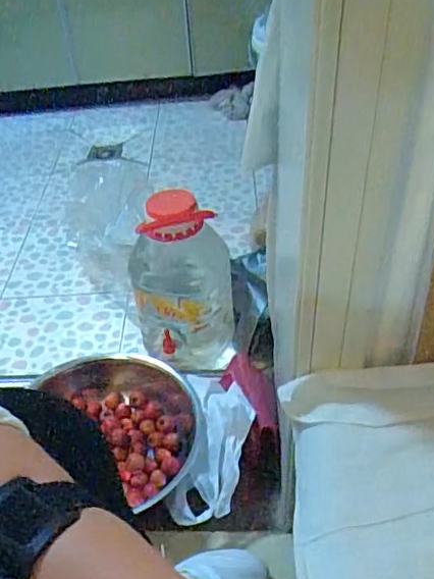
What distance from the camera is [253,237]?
1.28m

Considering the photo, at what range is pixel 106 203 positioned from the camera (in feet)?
3.96

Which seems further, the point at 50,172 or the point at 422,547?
the point at 50,172

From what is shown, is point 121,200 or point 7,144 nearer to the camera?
point 121,200

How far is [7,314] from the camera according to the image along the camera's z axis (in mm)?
1135

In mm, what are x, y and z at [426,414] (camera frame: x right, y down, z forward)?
(181, 109, 506)

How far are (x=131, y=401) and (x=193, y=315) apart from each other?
16.7 centimetres

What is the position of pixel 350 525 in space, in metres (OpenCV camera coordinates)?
(0.103, 0.182, 0.434)

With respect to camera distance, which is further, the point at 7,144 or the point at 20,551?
the point at 7,144

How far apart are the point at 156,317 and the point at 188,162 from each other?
74.5 centimetres

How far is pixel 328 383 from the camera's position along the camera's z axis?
53.0 centimetres

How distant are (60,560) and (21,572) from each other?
0.02 metres

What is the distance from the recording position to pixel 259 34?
5.003 feet

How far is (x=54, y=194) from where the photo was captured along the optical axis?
1.43 meters

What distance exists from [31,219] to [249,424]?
859 mm

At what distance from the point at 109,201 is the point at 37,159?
0.40 m

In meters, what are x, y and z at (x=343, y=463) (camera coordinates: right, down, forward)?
(0.106, 0.146, 0.477)

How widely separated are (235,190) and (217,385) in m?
0.73

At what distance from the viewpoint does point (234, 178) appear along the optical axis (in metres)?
1.50

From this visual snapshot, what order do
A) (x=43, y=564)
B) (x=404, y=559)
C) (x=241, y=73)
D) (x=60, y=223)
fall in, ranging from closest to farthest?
(x=43, y=564) < (x=404, y=559) < (x=60, y=223) < (x=241, y=73)

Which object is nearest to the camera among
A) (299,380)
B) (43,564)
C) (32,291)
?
(43,564)

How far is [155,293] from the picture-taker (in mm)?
938

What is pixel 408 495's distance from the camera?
0.45 m
